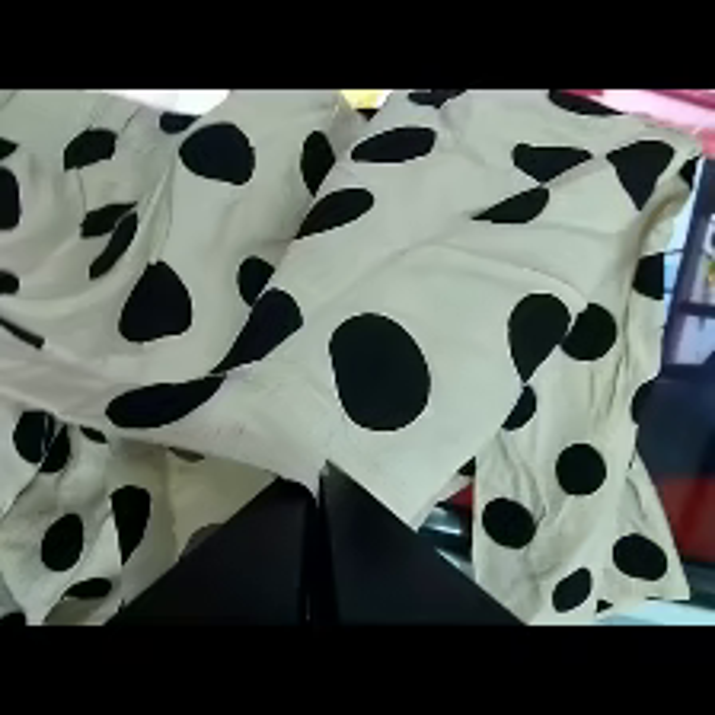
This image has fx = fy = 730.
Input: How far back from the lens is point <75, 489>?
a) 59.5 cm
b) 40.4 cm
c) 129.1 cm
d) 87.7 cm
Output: b
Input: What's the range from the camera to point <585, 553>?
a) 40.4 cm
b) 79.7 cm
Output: a
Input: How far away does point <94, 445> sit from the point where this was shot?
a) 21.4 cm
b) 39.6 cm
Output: b
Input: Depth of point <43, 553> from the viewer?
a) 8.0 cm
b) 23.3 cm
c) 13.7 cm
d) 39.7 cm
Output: d
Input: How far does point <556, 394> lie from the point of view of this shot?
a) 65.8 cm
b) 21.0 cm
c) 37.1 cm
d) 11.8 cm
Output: c
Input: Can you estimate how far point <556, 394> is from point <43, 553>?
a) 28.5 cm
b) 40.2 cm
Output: a
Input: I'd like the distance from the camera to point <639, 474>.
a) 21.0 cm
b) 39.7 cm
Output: b
